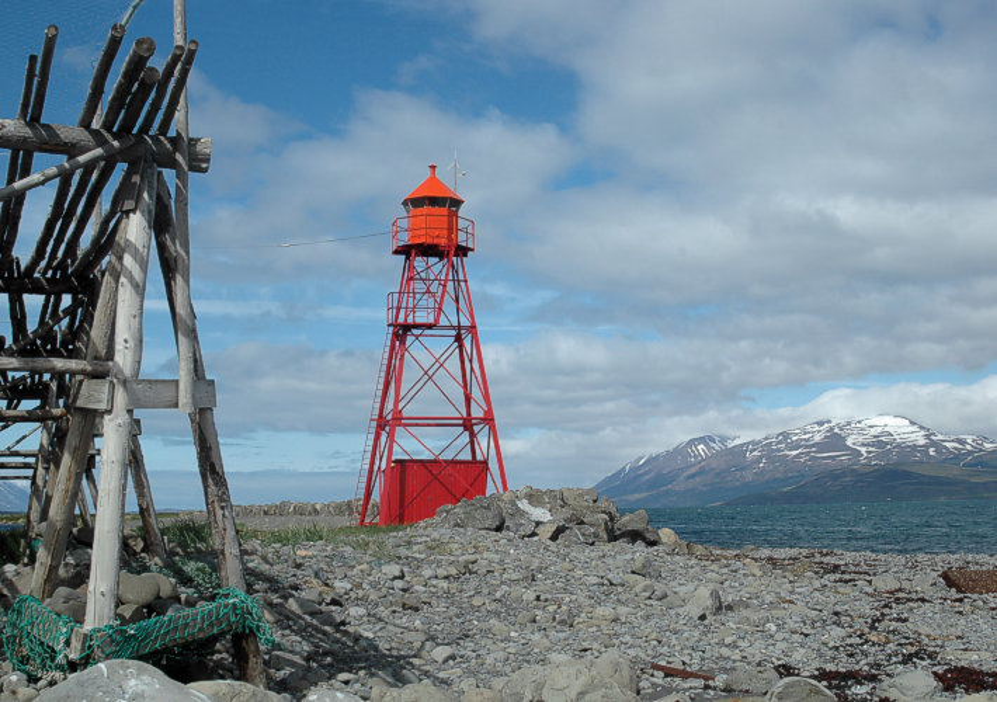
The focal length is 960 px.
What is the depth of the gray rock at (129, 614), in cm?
1040.6
